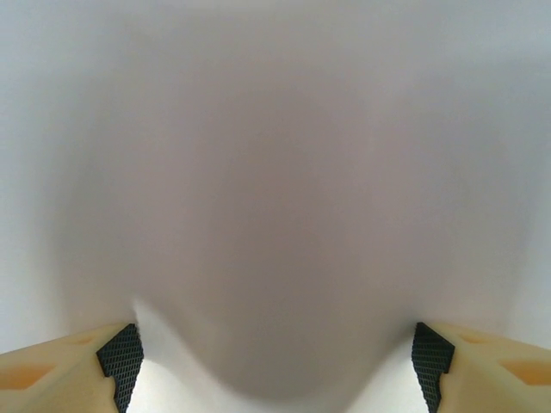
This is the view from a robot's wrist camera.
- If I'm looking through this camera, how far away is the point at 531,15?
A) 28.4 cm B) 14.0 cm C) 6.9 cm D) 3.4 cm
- C) 6.9 cm
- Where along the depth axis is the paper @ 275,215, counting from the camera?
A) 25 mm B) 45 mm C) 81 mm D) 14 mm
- C) 81 mm
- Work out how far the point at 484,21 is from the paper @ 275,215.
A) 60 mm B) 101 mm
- A) 60 mm
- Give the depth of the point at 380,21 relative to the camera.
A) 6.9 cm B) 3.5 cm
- A) 6.9 cm
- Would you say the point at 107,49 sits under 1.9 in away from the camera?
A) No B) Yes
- A) No
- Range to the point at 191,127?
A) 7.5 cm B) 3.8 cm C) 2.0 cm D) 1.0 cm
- A) 7.5 cm
